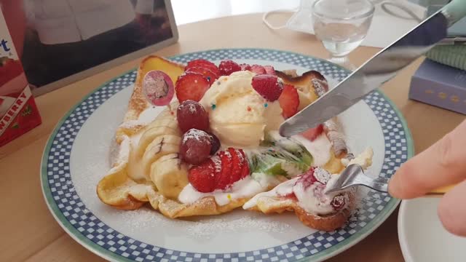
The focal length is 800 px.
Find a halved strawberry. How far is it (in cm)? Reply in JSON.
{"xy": [224, 171], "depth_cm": 58.0}
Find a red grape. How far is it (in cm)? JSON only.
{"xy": [195, 146], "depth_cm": 58.0}
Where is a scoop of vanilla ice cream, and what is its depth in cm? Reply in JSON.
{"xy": [239, 110], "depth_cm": 62.0}
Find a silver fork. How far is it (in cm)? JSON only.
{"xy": [357, 180], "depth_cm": 53.6}
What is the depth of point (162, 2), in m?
0.79
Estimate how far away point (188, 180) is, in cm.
58.9
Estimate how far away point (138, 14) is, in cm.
77.6
